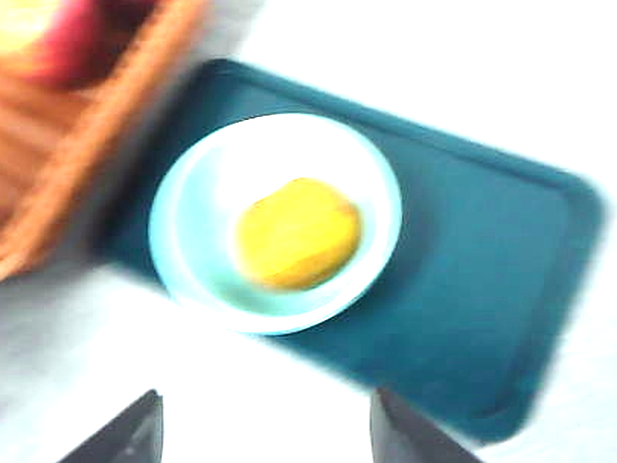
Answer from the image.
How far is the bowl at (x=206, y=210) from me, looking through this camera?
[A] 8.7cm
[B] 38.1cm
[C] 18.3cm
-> [B]
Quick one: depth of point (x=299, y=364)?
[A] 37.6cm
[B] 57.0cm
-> [A]
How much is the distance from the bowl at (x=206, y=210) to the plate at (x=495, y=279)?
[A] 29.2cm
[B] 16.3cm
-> [B]
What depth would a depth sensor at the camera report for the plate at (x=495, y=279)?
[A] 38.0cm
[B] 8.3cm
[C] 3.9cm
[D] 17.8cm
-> [A]
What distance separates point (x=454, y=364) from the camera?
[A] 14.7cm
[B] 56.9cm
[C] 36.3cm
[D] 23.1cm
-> [C]
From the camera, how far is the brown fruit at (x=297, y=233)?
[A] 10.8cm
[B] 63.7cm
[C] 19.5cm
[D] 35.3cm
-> [D]
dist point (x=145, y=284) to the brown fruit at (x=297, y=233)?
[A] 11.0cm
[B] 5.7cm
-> [A]
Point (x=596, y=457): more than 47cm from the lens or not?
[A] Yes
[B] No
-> [B]
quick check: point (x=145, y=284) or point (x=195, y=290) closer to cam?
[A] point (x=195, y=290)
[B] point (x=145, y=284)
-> [A]
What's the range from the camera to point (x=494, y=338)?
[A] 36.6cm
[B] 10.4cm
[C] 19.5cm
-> [A]
